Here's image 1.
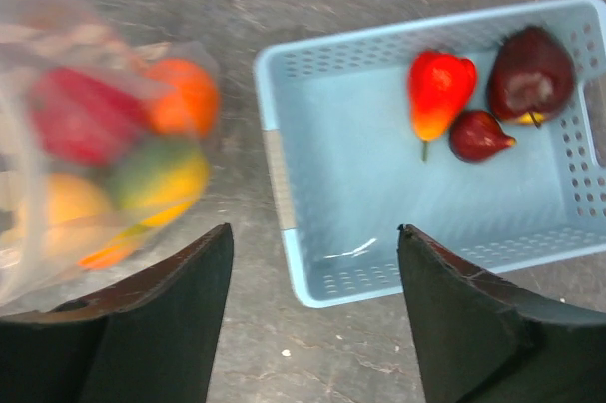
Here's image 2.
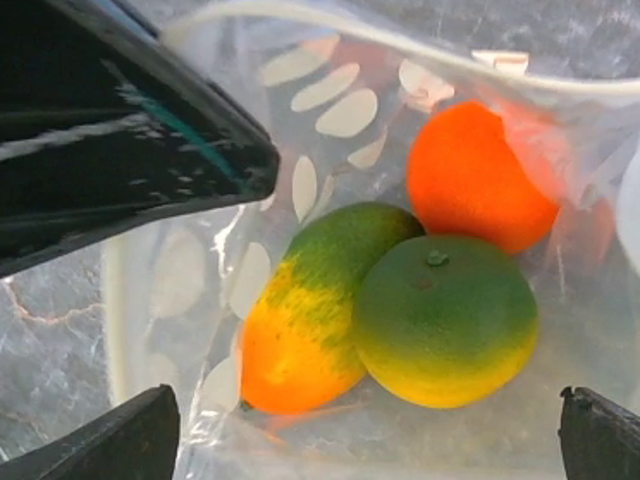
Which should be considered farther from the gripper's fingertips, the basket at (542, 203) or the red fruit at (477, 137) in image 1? the basket
